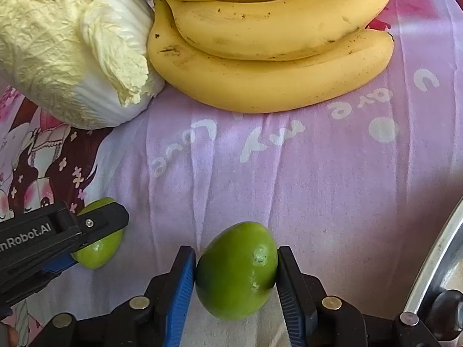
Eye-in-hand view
To increase the gap between the green fruit located at column 237, row 270 and the napa cabbage by moving only the green fruit located at column 237, row 270, do I sweep it left or right in the image?
Answer:
Right
If someone pokes the left side of the napa cabbage from the camera's perspective, does it slide closer or farther with respect to the green fruit located at column 237, row 270?
Answer:
Closer
If a level laser beam moves upward across the image from its bottom, which of the bananas or the green fruit located at column 237, row 270 does it cross first?
Answer:
The green fruit
